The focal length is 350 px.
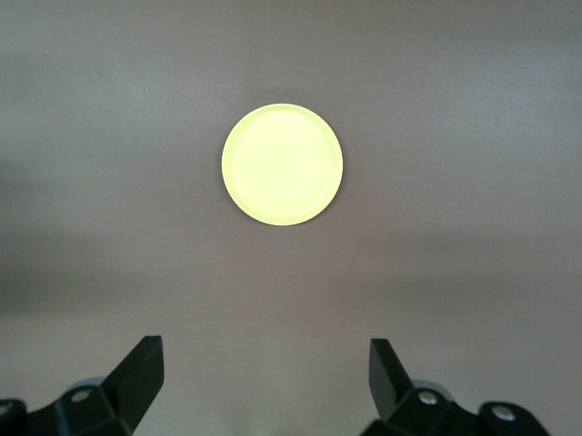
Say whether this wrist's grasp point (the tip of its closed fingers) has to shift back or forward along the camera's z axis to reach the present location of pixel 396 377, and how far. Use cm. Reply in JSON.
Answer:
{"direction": "back", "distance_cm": 4.7}

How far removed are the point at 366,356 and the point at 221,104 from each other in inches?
18.70

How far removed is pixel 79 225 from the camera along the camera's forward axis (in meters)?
0.574

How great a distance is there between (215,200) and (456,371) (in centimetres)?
50.0

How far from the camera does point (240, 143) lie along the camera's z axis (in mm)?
539

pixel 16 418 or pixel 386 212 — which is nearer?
pixel 16 418

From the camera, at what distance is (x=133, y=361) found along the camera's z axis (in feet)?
0.413

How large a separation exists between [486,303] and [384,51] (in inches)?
17.12

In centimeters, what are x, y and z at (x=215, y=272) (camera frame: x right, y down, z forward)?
(-12.9, 8.9, 58.1)

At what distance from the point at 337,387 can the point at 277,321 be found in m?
0.159

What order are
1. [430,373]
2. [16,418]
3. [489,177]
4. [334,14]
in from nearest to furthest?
[16,418]
[334,14]
[489,177]
[430,373]

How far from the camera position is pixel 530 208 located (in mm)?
553

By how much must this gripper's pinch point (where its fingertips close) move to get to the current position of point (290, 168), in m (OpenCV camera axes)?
(0.006, -0.139, 0.384)

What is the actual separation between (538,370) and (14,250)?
908 millimetres

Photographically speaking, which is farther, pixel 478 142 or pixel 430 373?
pixel 430 373

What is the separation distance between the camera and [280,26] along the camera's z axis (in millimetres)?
517

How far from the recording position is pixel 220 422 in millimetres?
624

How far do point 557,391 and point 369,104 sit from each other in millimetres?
582

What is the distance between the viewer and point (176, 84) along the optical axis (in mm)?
534

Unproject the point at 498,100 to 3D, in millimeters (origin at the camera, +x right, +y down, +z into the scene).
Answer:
(311, -180, 528)

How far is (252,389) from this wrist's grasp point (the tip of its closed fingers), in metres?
0.509

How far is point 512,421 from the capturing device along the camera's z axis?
3.62 inches

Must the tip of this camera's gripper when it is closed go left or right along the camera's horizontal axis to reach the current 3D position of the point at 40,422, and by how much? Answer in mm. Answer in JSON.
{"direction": "left", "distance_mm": 62}

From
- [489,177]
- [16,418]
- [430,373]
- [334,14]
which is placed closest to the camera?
[16,418]

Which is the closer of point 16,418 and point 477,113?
point 16,418

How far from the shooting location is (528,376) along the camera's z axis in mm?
595

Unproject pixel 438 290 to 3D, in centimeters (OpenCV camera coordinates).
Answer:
(23.9, 11.6, 57.6)
